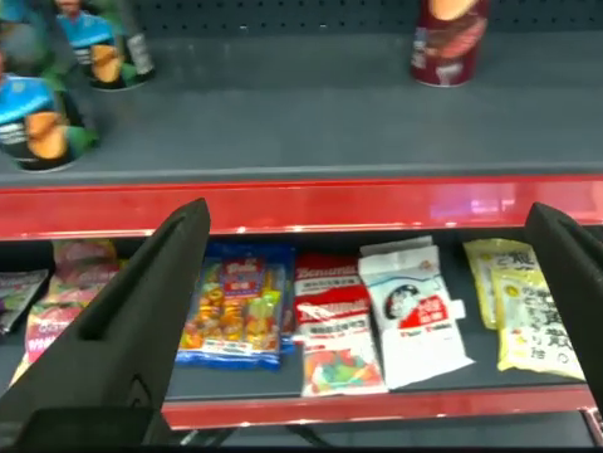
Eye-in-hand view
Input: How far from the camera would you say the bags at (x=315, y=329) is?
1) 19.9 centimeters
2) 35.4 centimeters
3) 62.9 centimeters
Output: 3) 62.9 centimeters
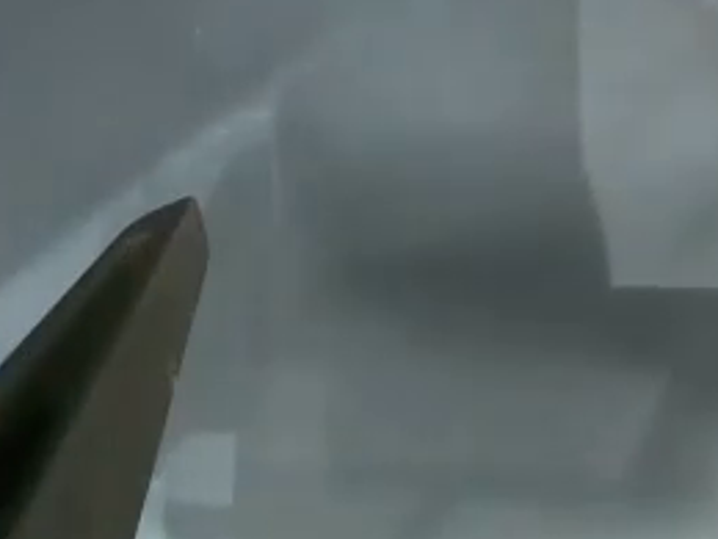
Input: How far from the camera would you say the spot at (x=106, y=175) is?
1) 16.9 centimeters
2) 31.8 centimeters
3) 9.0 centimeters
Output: 1) 16.9 centimeters
